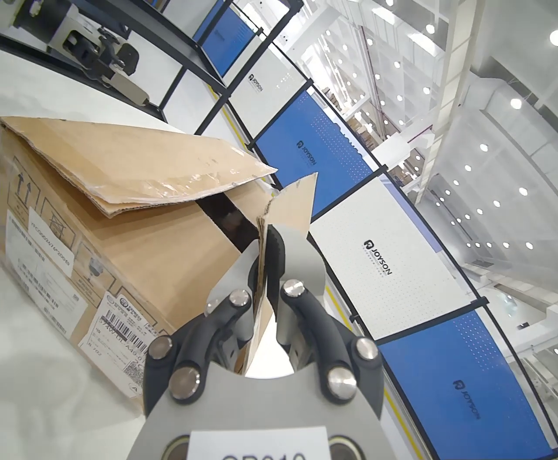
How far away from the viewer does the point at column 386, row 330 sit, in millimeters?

Approximately 2065 millimeters.

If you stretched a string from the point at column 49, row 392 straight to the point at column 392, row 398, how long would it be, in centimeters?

roughly 255.0 centimeters

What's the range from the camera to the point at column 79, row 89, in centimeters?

41.2 centimeters.

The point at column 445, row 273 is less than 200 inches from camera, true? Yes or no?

Yes

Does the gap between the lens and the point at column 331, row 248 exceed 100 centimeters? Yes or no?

Yes

